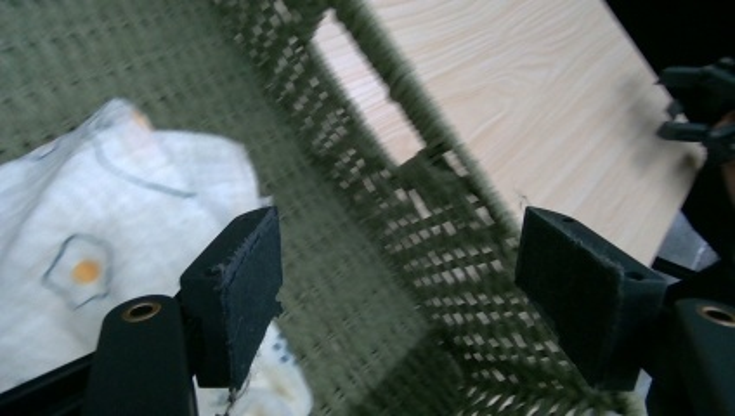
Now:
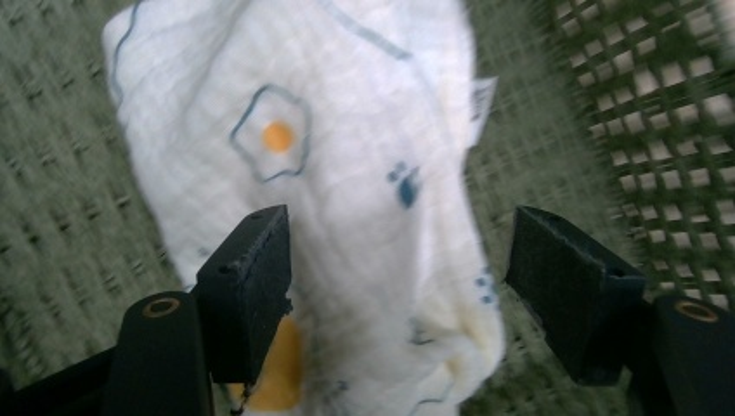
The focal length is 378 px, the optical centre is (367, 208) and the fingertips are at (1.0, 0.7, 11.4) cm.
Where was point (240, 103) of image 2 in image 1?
[50, 251]
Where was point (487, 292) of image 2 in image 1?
[283, 353]
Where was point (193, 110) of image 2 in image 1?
[5, 264]
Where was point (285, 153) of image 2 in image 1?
[94, 282]
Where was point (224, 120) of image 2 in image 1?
[36, 267]
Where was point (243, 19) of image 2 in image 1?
[48, 191]
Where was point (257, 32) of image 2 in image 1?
[61, 198]
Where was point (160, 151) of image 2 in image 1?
out of view
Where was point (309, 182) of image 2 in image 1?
[115, 302]
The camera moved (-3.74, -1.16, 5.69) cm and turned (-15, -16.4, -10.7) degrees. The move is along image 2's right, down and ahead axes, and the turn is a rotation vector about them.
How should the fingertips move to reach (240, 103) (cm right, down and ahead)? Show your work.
Same point in image 1: (50, 251)
Lens distortion: small, but the shift is too small to rely on once the turn is undone
Estimated depth ≈ 12.3 cm
Right of the camera = (x - centre x) × depth / focal length = (240 - 367) × 12.3 / 378 = -4.1 cm
Down from the camera = (y - centre y) × depth / focal length = (103 - 208) × 12.3 / 378 = -3.4 cm
Offset = (right, down, depth) - fingertips = (-4.1, -3.4, 12.3) - (1.0, 0.7, 11.4) = (-5.1, -4.1, 0.9) cm
Would closing now pinch that exact spot? no
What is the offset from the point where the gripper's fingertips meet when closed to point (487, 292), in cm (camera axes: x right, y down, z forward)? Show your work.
Same point in image 1: (283, 353)
Lens distortion: small
With the camera's turn undone = (283, 353) rotated by (15, 16.4, 10.7) degrees = (380, 239)
Parallax in x = 380 - 487 = -107 px
Pixels from centre = 380 - 367 = 13 px
Depth = (focal length × move right - pixels from centre × move ahead) / parallax = (378 × (-3.74) - 13 × 5.69) / (-107) = (-1413.72 - 73.97) / (-107) = -1487.69 / (-107) = 13.9 cm
Right of the camera = (x - centre x) × depth / focal length = (487 - 367) × 13.9 / 378 = 4.4 cm
Down from the camera = (y - centre y) × depth / focal length = (292 - 208) × 13.9 / 378 = 3.1 cm
Offset = (right, down, depth) - fingertips = (4.4, 3.1, 13.9) - (1.0, 0.7, 11.4) = (3.4, 2.4, 2.5) cm
Would closing now pinch that exact spot? no
